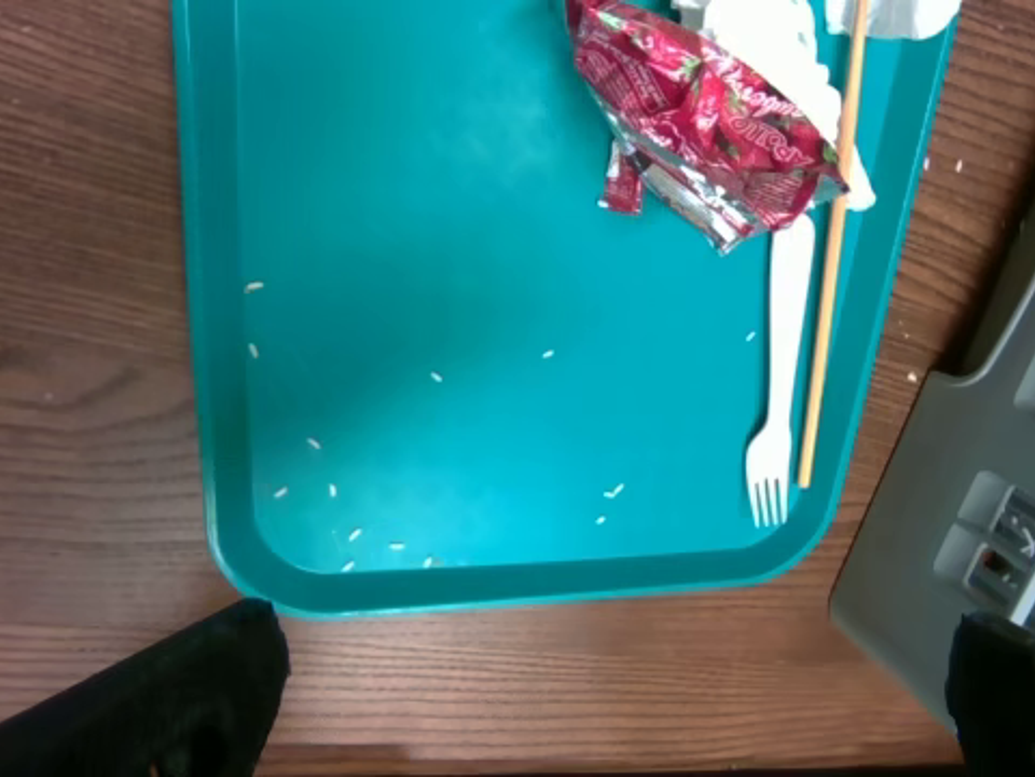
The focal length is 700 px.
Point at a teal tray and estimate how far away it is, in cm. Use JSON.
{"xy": [393, 130], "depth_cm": 26.4}
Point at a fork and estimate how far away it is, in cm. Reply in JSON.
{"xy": [762, 452], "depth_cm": 36.1}
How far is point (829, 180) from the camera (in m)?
0.24
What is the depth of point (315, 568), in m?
0.31
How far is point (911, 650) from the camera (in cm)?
37.2
